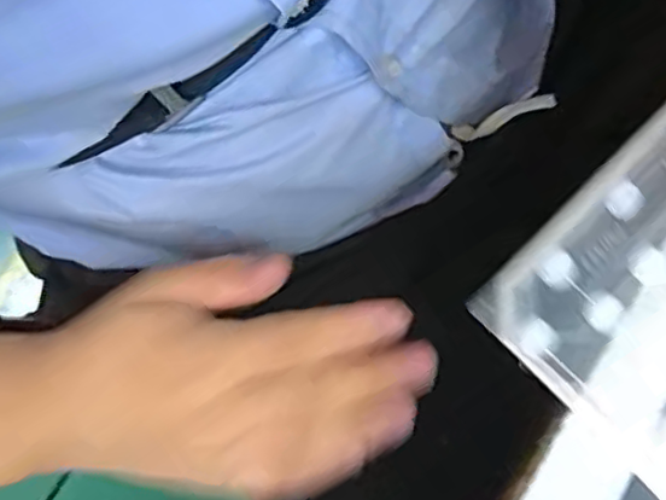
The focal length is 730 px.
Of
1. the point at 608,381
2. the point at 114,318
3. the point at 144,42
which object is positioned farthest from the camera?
the point at 114,318

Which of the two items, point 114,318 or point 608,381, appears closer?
point 608,381

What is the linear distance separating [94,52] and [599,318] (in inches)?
6.73

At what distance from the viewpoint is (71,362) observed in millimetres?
311

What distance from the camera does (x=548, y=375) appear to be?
0.654ft

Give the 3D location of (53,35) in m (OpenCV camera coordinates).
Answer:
(-0.076, -0.062, 0.233)

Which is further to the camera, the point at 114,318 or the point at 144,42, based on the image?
the point at 114,318

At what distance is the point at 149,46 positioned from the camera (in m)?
0.250

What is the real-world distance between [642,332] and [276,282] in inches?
6.20

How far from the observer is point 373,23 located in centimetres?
29.8

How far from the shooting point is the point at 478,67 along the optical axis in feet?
1.138

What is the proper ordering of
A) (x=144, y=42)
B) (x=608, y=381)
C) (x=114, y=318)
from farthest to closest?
(x=114, y=318) > (x=144, y=42) > (x=608, y=381)

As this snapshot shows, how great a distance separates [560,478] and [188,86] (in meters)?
0.209

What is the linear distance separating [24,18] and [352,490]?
0.372 meters

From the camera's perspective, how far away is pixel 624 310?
196 millimetres

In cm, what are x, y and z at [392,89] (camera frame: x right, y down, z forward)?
(2.8, -6.9, 31.6)

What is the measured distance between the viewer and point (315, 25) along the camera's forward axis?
0.288 metres

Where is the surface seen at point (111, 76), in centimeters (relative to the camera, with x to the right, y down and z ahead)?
(-6.6, -5.6, 25.5)

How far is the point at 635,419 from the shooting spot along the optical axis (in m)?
0.191

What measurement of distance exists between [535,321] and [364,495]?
0.334m

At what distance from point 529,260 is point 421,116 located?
0.149 meters

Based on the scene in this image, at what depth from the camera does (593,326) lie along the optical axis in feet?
0.651
